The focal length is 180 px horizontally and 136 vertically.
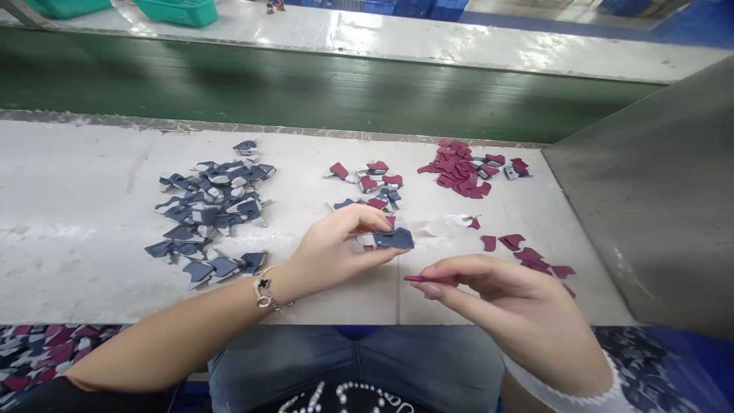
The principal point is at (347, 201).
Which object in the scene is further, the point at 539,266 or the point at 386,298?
the point at 539,266

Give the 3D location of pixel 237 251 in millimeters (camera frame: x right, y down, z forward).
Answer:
(-162, 97, 264)

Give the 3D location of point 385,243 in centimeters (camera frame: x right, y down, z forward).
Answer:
(3.7, 5.4, 17.4)

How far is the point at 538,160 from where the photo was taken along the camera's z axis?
38.7cm

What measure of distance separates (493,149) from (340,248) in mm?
443

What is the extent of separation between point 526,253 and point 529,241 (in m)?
0.03

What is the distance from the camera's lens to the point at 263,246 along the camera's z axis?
270 mm

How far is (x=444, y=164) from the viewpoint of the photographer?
1.147 ft

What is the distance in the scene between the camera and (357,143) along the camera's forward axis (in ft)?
1.21

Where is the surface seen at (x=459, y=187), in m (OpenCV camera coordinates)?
(0.209, -0.034, 0.334)

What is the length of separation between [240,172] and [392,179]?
0.817 feet

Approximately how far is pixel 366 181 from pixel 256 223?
0.642 ft

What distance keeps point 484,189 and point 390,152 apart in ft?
0.66

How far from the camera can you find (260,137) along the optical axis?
35.7 centimetres

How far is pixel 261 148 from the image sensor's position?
0.35 m

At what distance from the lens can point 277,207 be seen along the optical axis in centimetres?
29.6

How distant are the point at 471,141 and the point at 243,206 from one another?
18.86 inches

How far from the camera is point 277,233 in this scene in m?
0.28

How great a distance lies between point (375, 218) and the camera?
0.17 metres
